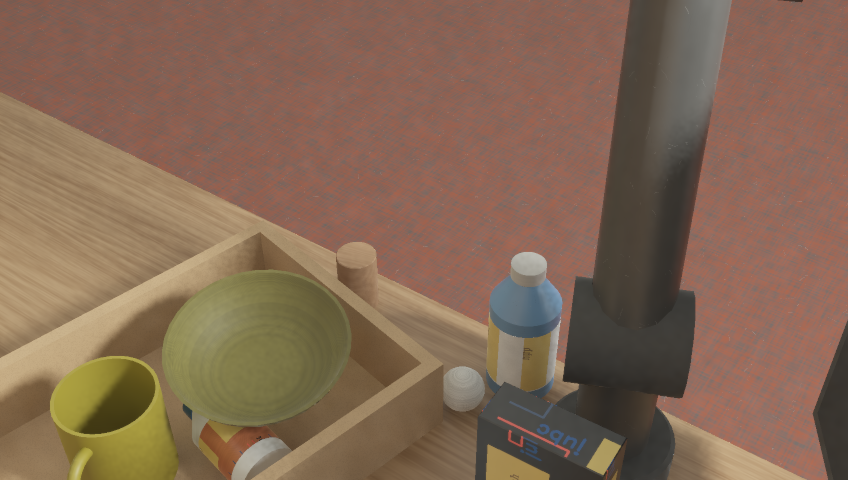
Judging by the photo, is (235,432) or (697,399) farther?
(697,399)

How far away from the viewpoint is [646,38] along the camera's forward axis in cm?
64.2

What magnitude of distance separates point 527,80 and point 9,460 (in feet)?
6.86

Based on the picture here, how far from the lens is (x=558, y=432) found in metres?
0.67

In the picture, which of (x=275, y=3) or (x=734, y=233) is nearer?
(x=734, y=233)

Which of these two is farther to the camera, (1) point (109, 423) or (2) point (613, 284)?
(1) point (109, 423)

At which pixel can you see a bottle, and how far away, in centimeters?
(524,328), 85.2 centimeters

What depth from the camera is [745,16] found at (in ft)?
9.92

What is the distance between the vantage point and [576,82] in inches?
108.11

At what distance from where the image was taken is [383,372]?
91.5 cm

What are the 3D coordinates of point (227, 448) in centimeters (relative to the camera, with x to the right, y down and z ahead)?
(-15.9, 16.8, 81.6)

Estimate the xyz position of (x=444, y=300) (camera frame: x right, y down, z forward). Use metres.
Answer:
(0.043, 0.126, 2.100)

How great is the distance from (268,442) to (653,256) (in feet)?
1.12

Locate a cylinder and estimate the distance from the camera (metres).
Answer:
[359, 270], 0.963 metres

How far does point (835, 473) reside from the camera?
2.431 ft

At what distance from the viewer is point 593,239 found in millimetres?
2246

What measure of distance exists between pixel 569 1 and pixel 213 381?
2.48 meters

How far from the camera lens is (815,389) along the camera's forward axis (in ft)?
6.27

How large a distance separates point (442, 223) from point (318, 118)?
533 mm
